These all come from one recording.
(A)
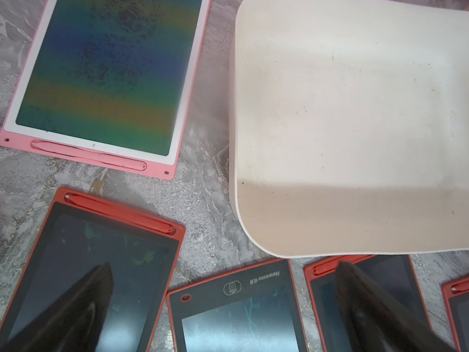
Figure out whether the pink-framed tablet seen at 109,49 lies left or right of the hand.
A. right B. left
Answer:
B
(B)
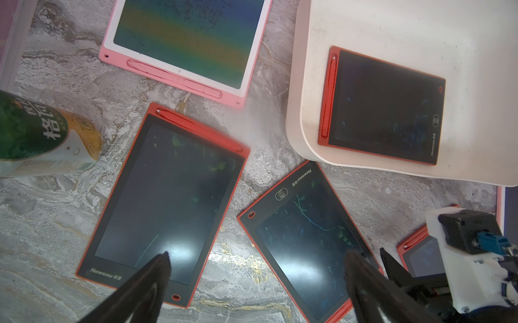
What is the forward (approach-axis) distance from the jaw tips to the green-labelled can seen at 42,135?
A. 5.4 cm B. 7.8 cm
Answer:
B
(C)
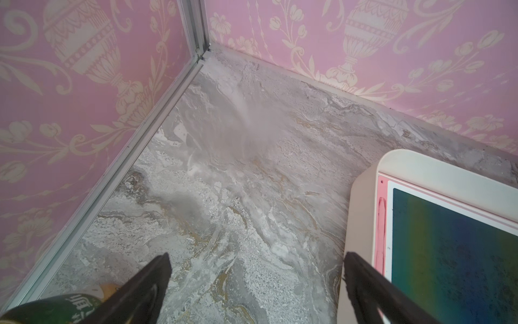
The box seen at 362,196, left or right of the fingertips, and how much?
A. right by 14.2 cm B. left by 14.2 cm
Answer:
A
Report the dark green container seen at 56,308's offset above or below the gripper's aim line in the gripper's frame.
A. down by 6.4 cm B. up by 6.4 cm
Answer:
A
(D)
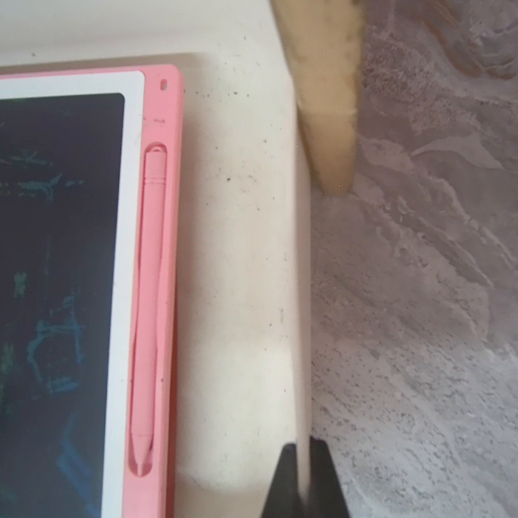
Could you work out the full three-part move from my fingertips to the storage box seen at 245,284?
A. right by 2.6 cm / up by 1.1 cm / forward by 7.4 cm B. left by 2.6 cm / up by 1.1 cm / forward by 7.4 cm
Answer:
B
